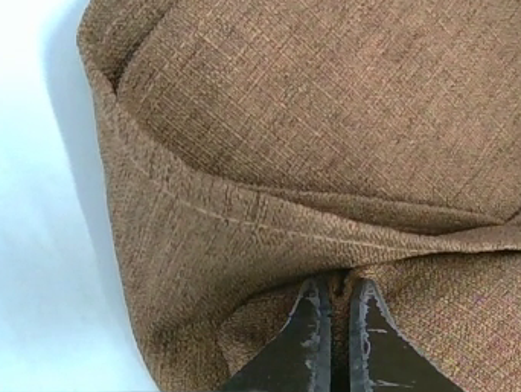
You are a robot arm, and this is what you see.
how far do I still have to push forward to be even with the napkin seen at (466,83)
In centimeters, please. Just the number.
5.9
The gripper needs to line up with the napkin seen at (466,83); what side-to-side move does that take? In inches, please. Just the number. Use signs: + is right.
1.4
